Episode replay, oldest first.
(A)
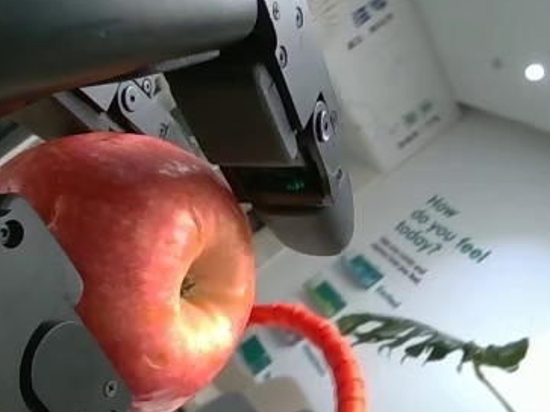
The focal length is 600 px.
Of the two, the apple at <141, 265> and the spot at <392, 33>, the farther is the spot at <392, 33>.
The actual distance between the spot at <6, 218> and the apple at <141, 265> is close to 0.04 metres.
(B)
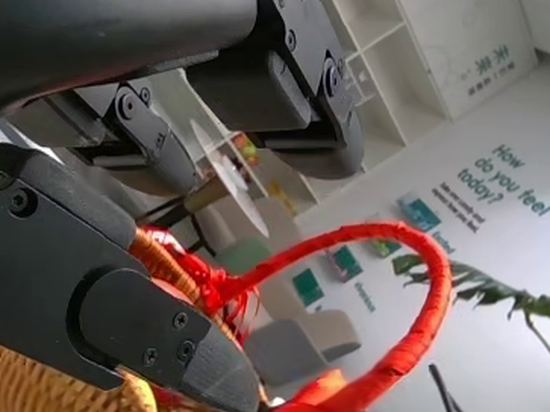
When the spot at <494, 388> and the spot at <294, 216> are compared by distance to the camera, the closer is the spot at <494, 388>.
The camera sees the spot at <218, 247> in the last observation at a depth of 3.22 metres.
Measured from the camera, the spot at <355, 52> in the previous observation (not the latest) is 3.80 metres away.
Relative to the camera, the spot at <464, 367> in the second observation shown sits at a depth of 2.93 metres.
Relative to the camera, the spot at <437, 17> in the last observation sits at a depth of 3.78 metres.
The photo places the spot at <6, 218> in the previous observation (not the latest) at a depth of 0.09 metres.
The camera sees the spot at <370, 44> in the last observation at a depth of 3.81 metres.
